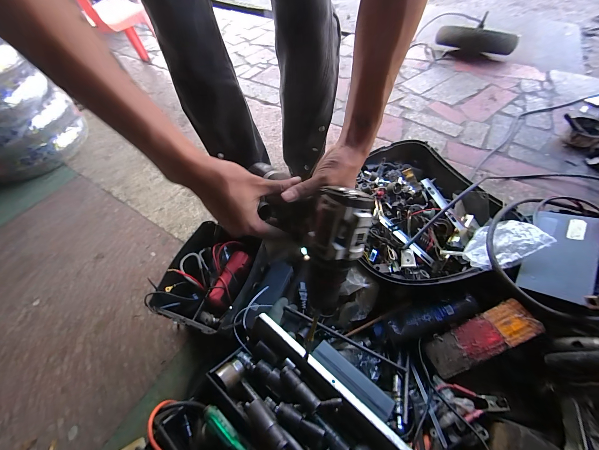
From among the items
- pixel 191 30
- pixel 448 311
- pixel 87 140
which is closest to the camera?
pixel 191 30

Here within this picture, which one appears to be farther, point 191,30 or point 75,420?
point 75,420

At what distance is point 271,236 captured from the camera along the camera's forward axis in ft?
0.975

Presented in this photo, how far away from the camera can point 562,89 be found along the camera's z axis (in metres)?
1.522

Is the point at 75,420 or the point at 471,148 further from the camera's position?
the point at 471,148

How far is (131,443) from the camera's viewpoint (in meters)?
0.506

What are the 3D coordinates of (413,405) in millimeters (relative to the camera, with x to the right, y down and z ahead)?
(198, 313, 439)

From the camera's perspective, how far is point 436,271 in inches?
21.89

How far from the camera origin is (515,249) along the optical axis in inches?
17.97

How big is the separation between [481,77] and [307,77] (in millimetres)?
1401

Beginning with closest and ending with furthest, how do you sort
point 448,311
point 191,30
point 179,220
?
1. point 191,30
2. point 448,311
3. point 179,220

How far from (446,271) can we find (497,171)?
0.533 metres

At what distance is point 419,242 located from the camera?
57.7cm

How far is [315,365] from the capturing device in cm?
44.4

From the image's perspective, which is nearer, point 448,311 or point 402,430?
point 402,430

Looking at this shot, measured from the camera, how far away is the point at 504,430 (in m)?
0.396

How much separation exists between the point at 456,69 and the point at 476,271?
4.705 feet

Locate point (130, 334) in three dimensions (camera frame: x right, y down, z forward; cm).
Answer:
(-42.2, 27.5, 63.1)

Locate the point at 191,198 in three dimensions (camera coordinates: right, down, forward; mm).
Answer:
(-365, -89, 853)

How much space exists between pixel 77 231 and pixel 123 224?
139 millimetres

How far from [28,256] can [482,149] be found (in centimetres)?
154.5

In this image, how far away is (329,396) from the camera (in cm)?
42.0

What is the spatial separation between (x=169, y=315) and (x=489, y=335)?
0.600 meters
